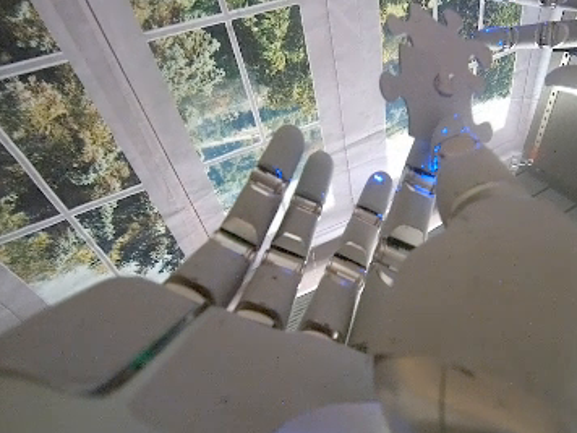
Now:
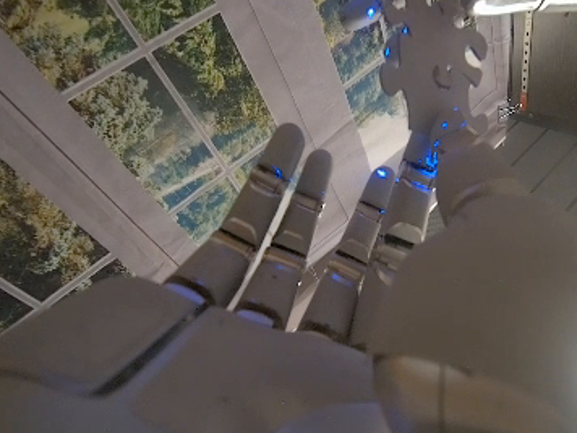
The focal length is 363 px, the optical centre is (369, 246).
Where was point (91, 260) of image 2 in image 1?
[123, 185]
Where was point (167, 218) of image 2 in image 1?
[200, 168]
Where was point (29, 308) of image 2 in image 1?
[57, 212]
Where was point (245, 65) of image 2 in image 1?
[306, 55]
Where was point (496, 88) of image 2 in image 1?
[515, 139]
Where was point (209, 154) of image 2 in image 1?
[253, 123]
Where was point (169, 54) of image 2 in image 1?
[245, 26]
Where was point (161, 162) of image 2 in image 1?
[210, 118]
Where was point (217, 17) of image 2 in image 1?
[296, 7]
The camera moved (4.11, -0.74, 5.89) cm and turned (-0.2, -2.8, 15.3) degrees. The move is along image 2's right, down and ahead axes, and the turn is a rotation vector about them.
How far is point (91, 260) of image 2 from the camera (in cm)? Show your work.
Match in image 1: (123, 185)
Lens distortion: small
Without the rotation = (123, 185) rotated by (0.2, 2.8, -15.3) degrees = (141, 248)
Disparity in x = 141 - 91 = 50 px
Pixels from centre = 141 - 369 = -228 px
Depth = (focal length × move right - pixels from centre × move ahead) / disparity = (363 × 4.11 - (-228) × 5.89) / 50 = (1491.93 - (-1342.92)) / 50 = 2834.85 / 50 = 56.7 cm
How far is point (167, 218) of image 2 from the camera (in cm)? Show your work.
Match in image 1: (200, 168)
Lens distortion: small
Without the rotation = (200, 168) rotated by (0.2, 2.8, -15.3) degrees = (207, 212)
Disparity in x = 207 - 167 = 40 px
Pixels from centre = 207 - 369 = -162 px
Depth = (focal length × move right - pixels from centre × move ahead) / disparity = (363 × 4.11 - (-162) × 5.89) / 40 = (1491.93 - (-954.18)) / 40 = 2446.11 / 40 = 61.2 cm
